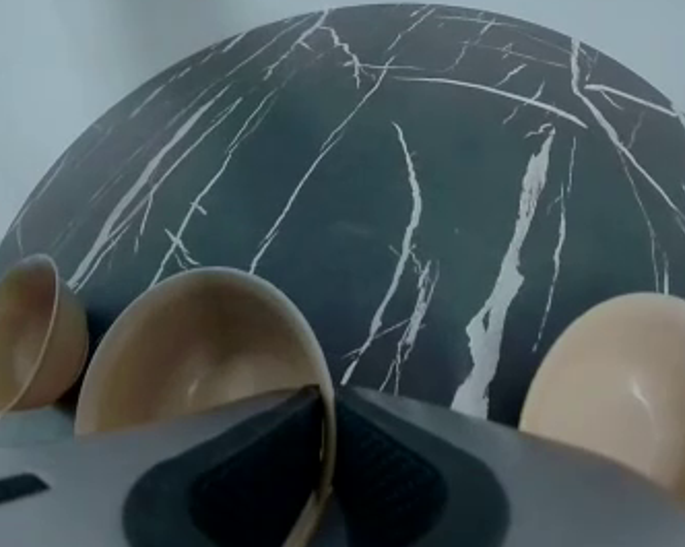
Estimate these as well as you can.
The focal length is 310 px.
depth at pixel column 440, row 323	163 mm
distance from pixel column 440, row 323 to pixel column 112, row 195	328 mm
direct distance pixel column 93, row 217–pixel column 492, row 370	359 mm
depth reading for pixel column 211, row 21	419 mm
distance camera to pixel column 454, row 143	220 mm
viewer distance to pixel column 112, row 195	270 mm
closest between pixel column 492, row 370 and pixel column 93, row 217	pixel column 492, row 370
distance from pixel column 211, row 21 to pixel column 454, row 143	512 mm
